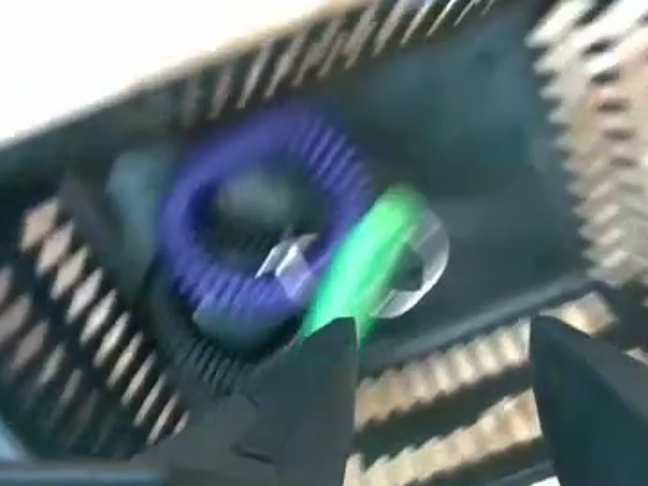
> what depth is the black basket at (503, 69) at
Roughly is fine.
Approximately 152 millimetres
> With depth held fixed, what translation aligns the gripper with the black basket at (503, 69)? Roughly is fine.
Right by 18 millimetres, then up by 44 millimetres
